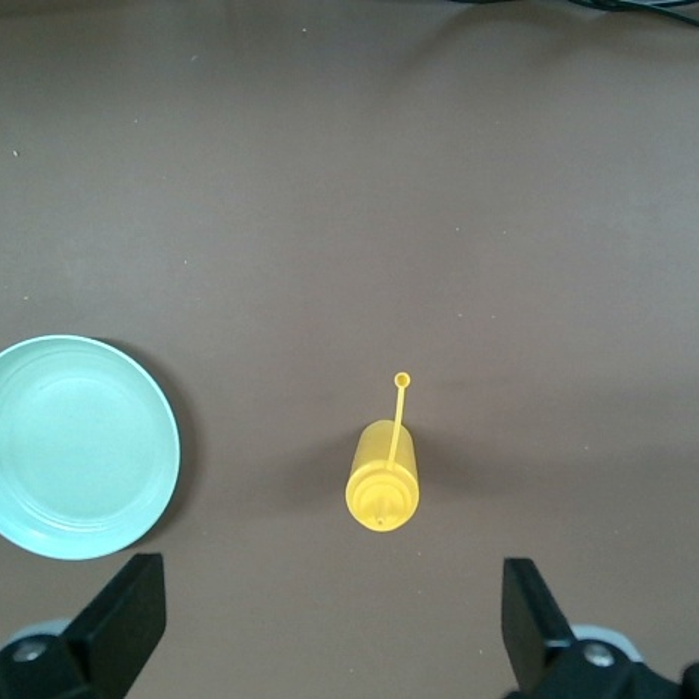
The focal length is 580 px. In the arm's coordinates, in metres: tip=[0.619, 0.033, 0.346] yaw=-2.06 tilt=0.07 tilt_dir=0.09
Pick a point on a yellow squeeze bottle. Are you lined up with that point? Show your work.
Yellow squeeze bottle: pixel (383, 477)
Spot straight below the gripper: (375, 405)
Gap right in the image ≈ 0.010 m
Gap up in the image ≈ -0.027 m
Image right, in the arm's axes = (cos(yaw), sin(yaw)) = (cos(-2.06), sin(-2.06)) = (-0.470, -0.883)
Image up, in the arm's axes = (-sin(yaw), cos(yaw)) = (0.883, -0.470)
Move = gap right × image right + gap up × image up = 0.010 × (-0.470, -0.883) + (-0.027) × (0.883, -0.470) = (-0.029, 0.004) m
Goal = tip + move = (0.619, 0.033) + (-0.029, 0.004) = (0.590, 0.037) m
Length of the move = √((-0.029)² + 0.004²) = 0.029 m
Lined up (within 0.02 m)? 0.029 ≥ 0.02, so no
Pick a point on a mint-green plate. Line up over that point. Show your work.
Mint-green plate: pixel (66, 431)
Spot straight below the gripper: (375, 405)
Gap right in the image ≈ -0.278 m
Gap up in the image ≈ -0.021 m
Image right, in the arm's axes = (cos(yaw), sin(yaw)) = (cos(-2.06), sin(-2.06)) = (-0.470, -0.883)
Image up, in the arm's axes = (-sin(yaw), cos(yaw)) = (0.883, -0.470)
Move = gap right × image right + gap up × image up = -0.278 × (-0.470, -0.883) + (-0.021) × (0.883, -0.470) = (0.112, 0.255) m
Goal = tip + move = (0.619, 0.033) + (0.112, 0.255) = (0.731, 0.288) m
Length of the move = √(0.112² + 0.255²) = 0.279 m
Lined up to begin with (within 0.02 m)? 0.279 ≥ 0.02, so no
